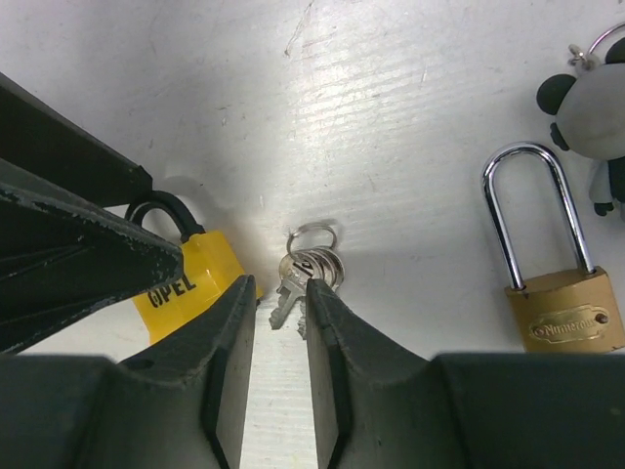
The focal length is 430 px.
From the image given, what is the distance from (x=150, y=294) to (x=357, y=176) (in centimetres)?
9.5

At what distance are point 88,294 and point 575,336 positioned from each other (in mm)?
156

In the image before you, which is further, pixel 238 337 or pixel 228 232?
pixel 228 232

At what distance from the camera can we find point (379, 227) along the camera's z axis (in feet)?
0.536

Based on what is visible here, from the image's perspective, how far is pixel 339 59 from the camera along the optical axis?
15.2 cm

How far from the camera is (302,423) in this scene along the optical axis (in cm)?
19.5

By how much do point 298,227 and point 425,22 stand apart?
0.085m

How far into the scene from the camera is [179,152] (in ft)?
0.585

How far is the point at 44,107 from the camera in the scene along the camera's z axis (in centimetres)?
14.5

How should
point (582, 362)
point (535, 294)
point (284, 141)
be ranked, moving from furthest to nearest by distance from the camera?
point (284, 141)
point (535, 294)
point (582, 362)

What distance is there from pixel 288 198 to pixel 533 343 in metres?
0.102

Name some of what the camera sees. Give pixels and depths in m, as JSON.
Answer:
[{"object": "brass padlock", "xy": [565, 309], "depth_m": 0.142}]

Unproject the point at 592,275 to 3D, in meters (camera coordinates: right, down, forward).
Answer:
(0.090, 0.013, 0.140)

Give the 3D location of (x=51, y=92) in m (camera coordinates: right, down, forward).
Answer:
(-0.121, -0.066, 0.188)

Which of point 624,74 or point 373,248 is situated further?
point 373,248

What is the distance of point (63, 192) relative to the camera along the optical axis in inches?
4.31

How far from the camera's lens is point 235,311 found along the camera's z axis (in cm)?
10.7

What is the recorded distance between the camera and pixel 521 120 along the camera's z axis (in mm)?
142
